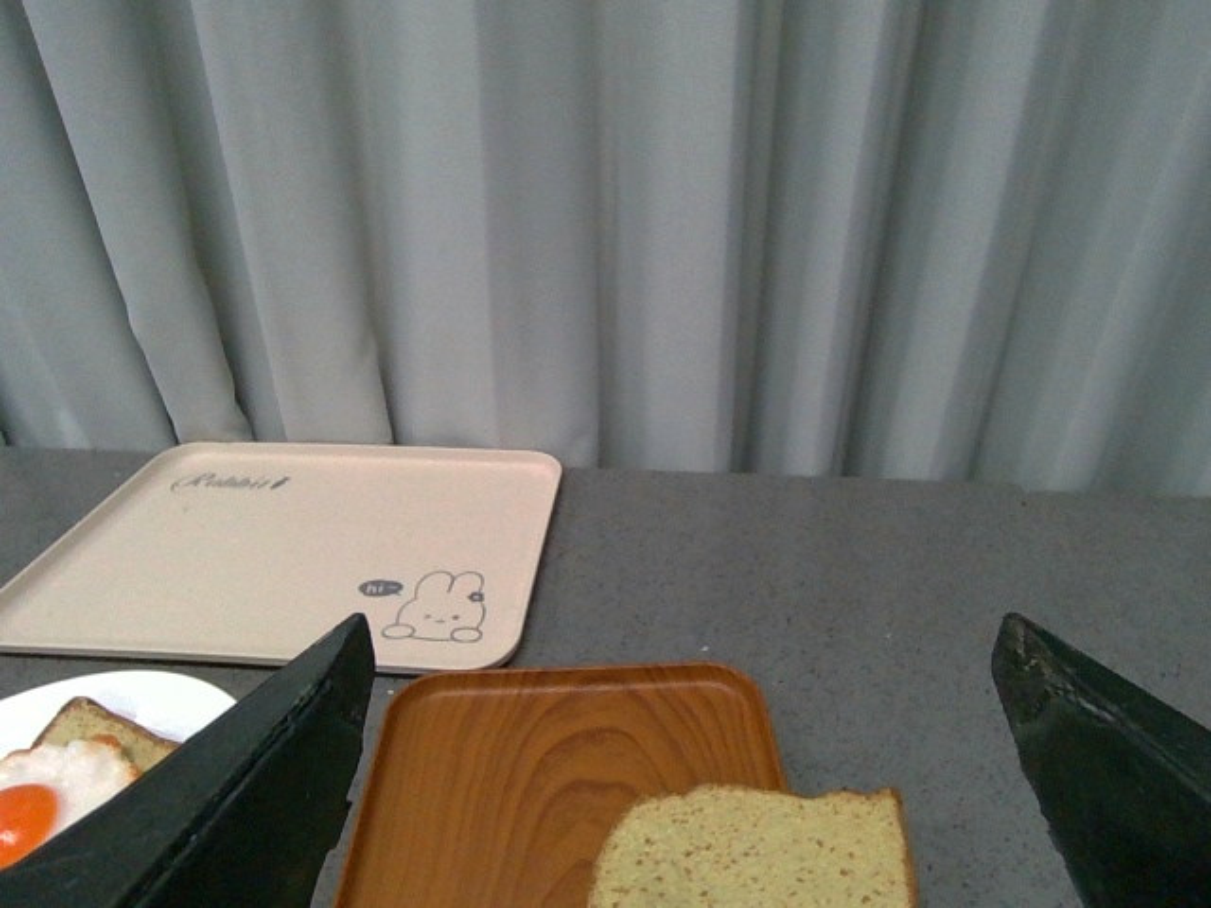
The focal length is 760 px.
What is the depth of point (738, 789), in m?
0.372
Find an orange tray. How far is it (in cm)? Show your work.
Position in the image: (506, 770)
Endpoints: (366, 793), (784, 781)
Apparent span = sqrt((784 - 366)**2 + (793 - 781)**2) = 418 px
Physical span ~ 22.2 cm
Distance = focal length * physical span / apparent span = 760 * 22.2 / 418 = 40.4 cm
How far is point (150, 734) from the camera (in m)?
0.404
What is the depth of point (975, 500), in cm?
64.3
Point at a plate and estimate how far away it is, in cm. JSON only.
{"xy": [175, 704], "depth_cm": 42.5}
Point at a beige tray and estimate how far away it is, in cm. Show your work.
Position in the image: (233, 549)
Endpoints: (53, 546), (535, 565)
Apparent span = sqrt((535 - 53)**2 + (565 - 546)**2) = 482 px
Physical span ~ 37.5 cm
Distance = focal length * physical span / apparent span = 760 * 37.5 / 482 = 59.1 cm
